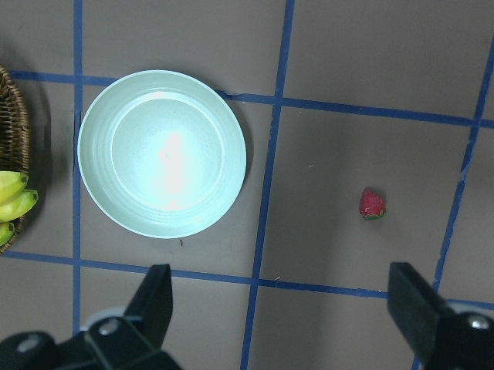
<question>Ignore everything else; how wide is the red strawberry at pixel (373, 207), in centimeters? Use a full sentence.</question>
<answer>In reality, the red strawberry at pixel (373, 207) is 2.9 centimeters wide.</answer>
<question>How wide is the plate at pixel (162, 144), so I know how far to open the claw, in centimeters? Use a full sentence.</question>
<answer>The plate at pixel (162, 144) is approximately 19.6 centimeters in width.</answer>
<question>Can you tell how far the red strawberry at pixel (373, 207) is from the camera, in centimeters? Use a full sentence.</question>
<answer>Seen from the camera, the red strawberry at pixel (373, 207) lies at a depth of 42.8 centimeters.</answer>
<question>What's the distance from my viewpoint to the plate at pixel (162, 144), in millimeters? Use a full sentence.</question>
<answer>From the lens, the plate at pixel (162, 144) is about 438 millimeters away.</answer>
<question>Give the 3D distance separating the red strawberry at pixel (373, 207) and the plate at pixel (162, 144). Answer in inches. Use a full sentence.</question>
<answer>The red strawberry at pixel (373, 207) and the plate at pixel (162, 144) are 10.4 inches apart.</answer>
